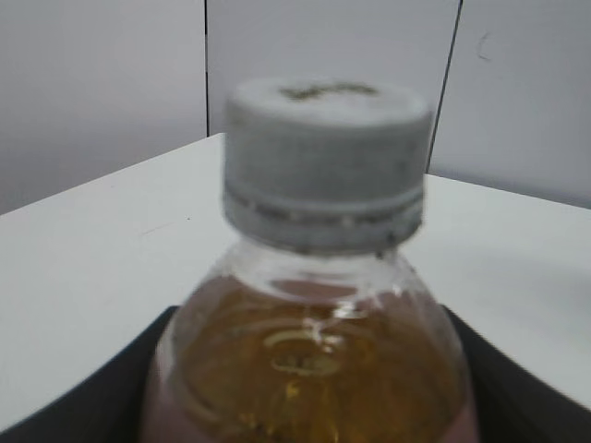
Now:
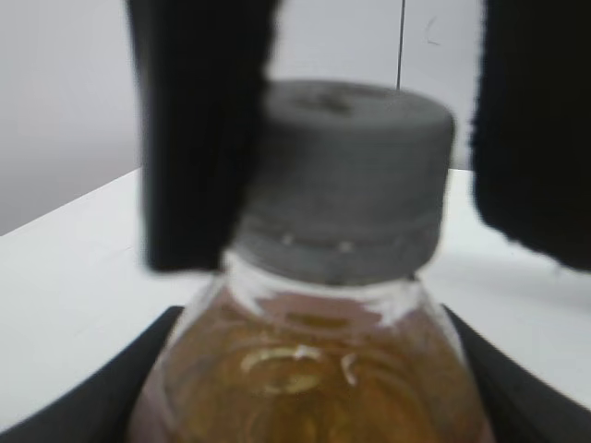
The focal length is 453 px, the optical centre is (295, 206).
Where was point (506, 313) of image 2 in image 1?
[533, 340]
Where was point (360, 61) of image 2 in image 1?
[406, 68]
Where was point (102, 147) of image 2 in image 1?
[139, 125]
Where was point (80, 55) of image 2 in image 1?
[131, 33]
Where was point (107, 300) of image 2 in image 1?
[135, 275]
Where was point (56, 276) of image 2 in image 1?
[88, 246]
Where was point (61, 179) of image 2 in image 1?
[97, 152]
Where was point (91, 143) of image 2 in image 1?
[130, 120]
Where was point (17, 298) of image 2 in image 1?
[48, 262]
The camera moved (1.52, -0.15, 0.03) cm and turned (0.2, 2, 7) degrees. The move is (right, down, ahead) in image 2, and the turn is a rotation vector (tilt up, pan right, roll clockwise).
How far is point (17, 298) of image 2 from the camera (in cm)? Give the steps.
Match in image 1: (48, 262)
Lens distortion: small
With the camera's turn undone = (48, 262) rotated by (-0.2, -2, -7) degrees = (36, 296)
Disparity in x = 36 − 17 = 19 px
Pixels from centre = 36 − 295 = -259 px
Depth = (focal length × move right − pixels from centre × move ahead) ÷ disparity = (453 × 1.52 − (-259) × 0.03) ÷ 19 = (688.56 − (-7.77)) ÷ 19 = 696.33 ÷ 19 = 36.6 cm
